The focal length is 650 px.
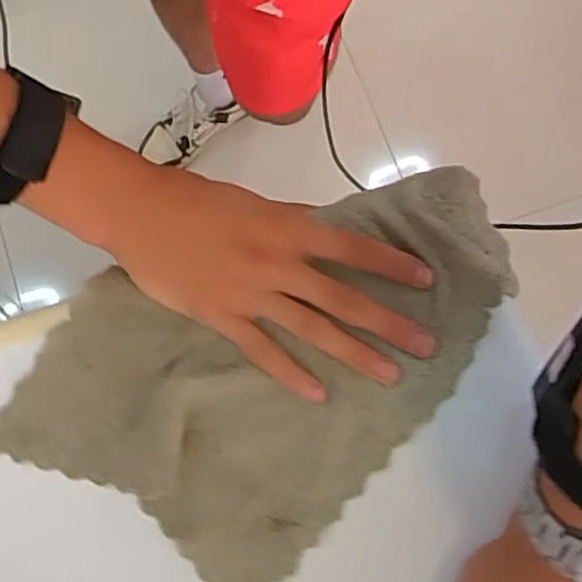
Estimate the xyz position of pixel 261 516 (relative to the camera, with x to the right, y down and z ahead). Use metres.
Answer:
(-0.016, 0.122, 0.358)

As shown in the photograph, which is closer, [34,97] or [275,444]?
[34,97]

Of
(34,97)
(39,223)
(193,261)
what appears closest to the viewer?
(34,97)

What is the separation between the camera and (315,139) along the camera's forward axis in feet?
4.788

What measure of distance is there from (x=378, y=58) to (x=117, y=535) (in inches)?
69.52

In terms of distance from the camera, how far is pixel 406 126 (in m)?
1.905

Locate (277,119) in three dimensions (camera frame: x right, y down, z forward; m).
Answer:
(-0.017, -0.222, 0.831)

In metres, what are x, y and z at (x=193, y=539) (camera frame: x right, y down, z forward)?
(-0.053, 0.133, 0.352)

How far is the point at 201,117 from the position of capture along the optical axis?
130.0 cm

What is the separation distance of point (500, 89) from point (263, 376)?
1.558 m

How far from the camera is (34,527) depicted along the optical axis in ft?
1.744

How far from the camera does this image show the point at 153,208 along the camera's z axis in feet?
1.130

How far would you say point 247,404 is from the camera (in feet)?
1.202

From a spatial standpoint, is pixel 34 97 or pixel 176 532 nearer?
pixel 34 97

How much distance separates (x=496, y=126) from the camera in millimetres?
1705

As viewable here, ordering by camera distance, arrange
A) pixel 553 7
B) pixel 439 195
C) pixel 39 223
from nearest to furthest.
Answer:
1. pixel 439 195
2. pixel 39 223
3. pixel 553 7

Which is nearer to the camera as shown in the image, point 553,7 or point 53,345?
point 53,345

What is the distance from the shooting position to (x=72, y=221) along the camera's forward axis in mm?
342

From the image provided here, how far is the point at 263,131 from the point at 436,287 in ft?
3.862

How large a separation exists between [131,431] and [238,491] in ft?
0.221

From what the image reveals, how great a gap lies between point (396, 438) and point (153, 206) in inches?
7.28

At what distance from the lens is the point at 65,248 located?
1.388 meters

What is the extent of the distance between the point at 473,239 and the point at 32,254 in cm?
119.8
